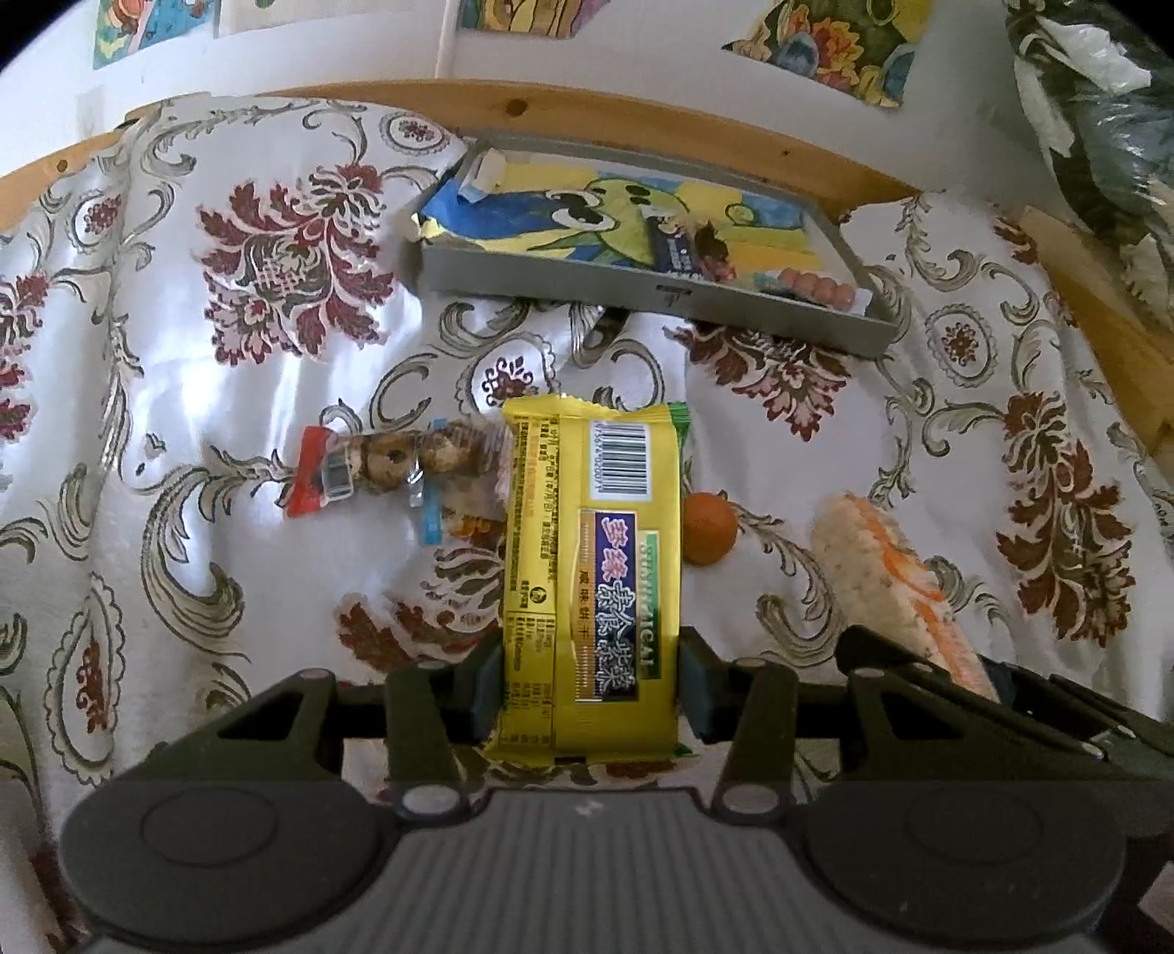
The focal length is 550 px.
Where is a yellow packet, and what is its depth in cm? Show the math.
Location: (593, 544)
Edges: (583, 756), (596, 405)
Apparent span = √((596 − 583)² + (756 − 405)²) = 351 px
Physical span ≈ 9.7 cm
Depth = focal length × physical span ÷ apparent span = 550 × 9.7 ÷ 351 = 15.2 cm
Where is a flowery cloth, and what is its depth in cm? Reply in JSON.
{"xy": [202, 296], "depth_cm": 23.8}
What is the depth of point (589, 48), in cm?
43.0
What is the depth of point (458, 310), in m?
0.343
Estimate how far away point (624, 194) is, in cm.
46.1
